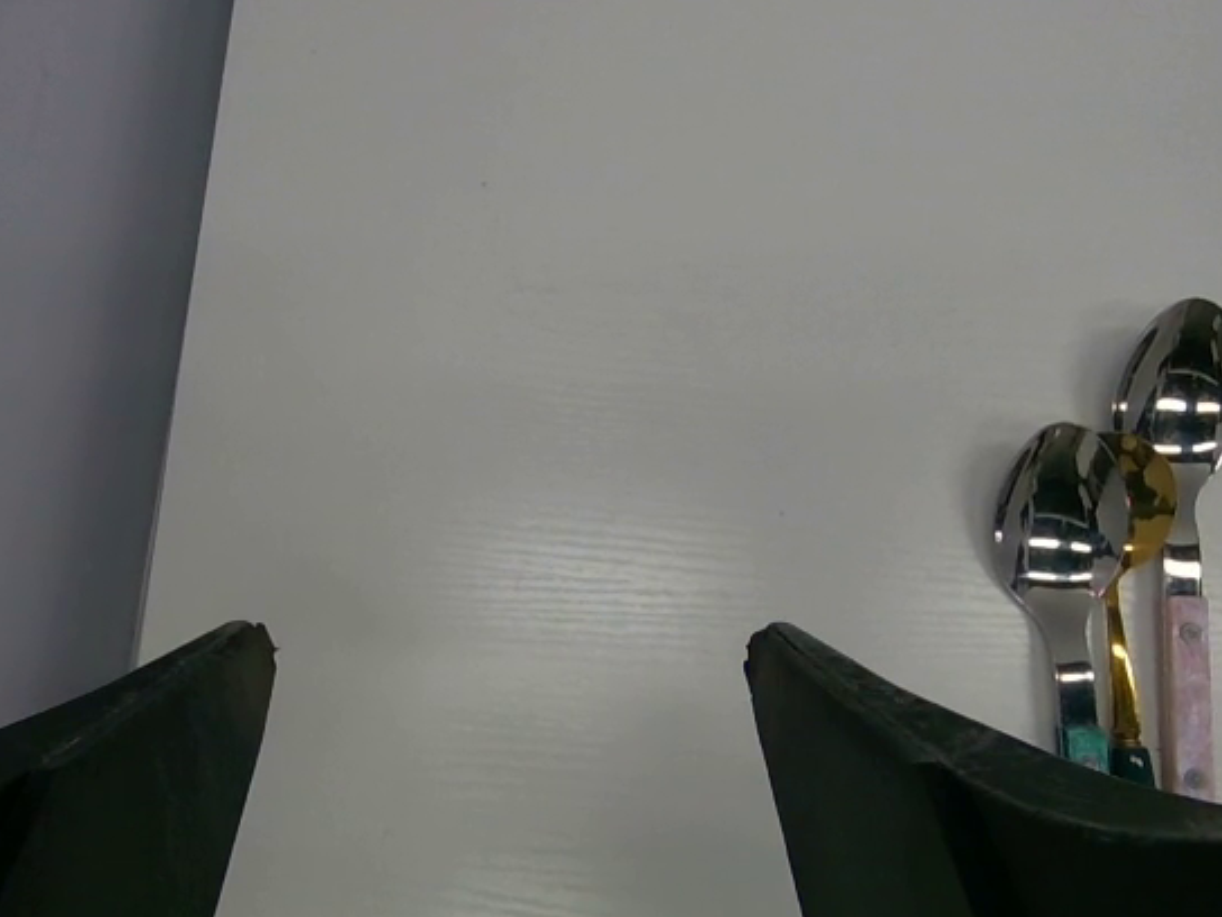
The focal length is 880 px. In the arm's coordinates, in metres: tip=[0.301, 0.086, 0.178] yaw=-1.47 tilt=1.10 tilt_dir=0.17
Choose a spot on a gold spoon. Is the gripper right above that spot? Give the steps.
Gold spoon: at (1146, 473)
Going straight down, the gripper lands at: (589, 674)
Gap right in the picture ≈ 0.179 m
Gap up in the picture ≈ 0.058 m
Picture right, in the arm's axes = (cos(yaw), sin(yaw)) = (cos(-1.47), sin(-1.47)) = (0.101, -0.995)
Picture up, in the arm's axes = (-sin(yaw), cos(yaw)) = (0.995, 0.101)
Move = gap right × picture right + gap up × picture up = 0.179 × (0.101, -0.995) + 0.058 × (0.995, 0.101) = (0.076, -0.172) m
Goal = tip + move = (0.301, 0.086) + (0.076, -0.172) = (0.377, -0.086) m
Distance to move = √(0.076² + (-0.172)²) = 0.188 m
Lined up (within 0.02 m)? 0.188 ≥ 0.02, so no
